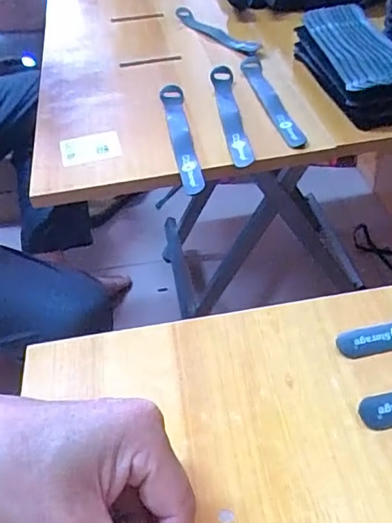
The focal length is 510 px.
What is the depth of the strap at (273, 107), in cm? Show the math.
Edge pixels: (245, 57), (300, 148)
Actual span ≈ 12.0 cm
Span in pixels = √((300 - 245)² + (148 - 57)²) = 106 px
Depth = focal length · actual span / span in pixels = 510 · 12.0 / 106 = 57.7 cm
